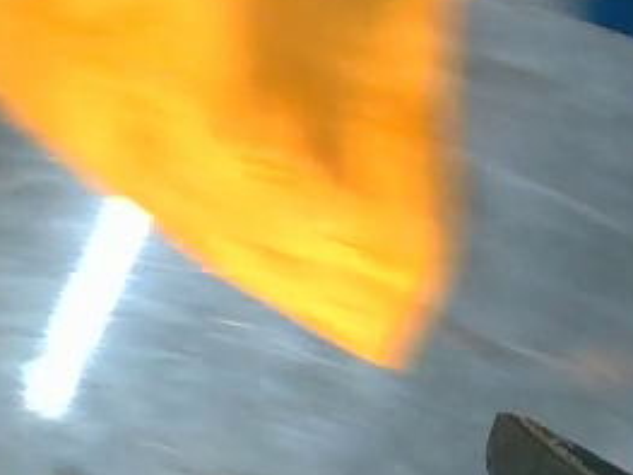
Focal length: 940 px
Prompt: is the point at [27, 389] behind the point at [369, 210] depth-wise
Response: yes

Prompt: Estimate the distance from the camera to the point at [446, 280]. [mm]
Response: around 322 mm

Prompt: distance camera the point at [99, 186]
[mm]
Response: around 345 mm

